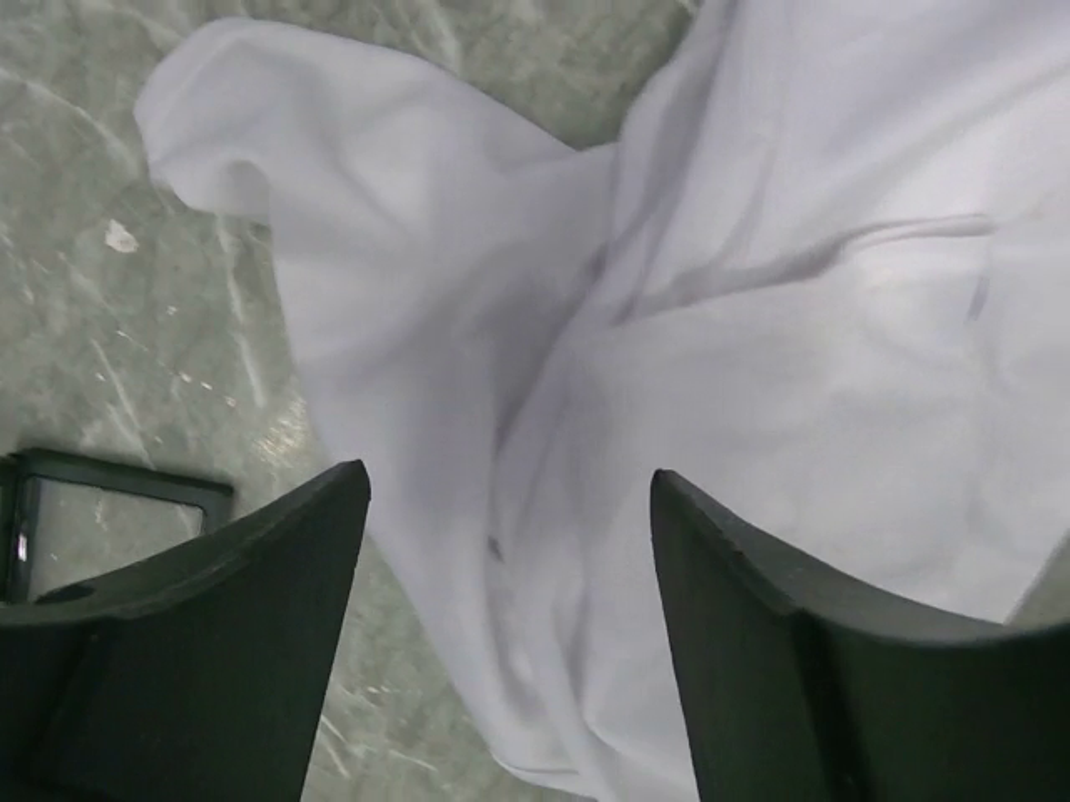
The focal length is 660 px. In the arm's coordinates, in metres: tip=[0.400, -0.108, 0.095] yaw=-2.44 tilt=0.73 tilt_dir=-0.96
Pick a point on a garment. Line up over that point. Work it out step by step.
Garment: pixel (789, 296)
Where the gripper would land: (499, 419)
Gap right in the picture ≈ 0.103 m
Gap up in the picture ≈ 0.044 m
Picture right, in the arm's axes = (cos(yaw), sin(yaw)) = (cos(-2.44), sin(-2.44)) = (-0.764, -0.645)
Picture up, in the arm's axes = (-sin(yaw), cos(yaw)) = (0.645, -0.764)
Move = gap right * picture right + gap up * picture up = 0.103 * (-0.764, -0.645) + 0.044 * (0.645, -0.764) = (-0.050, -0.100) m
Goal = tip + move = (0.400, -0.108) + (-0.050, -0.100) = (0.350, -0.208) m
Length of the move = sqrt((-0.050)^2 + (-0.100)^2) = 0.112 m
Lined up already (within 0.02 m)? 0.112 >= 0.02, so no
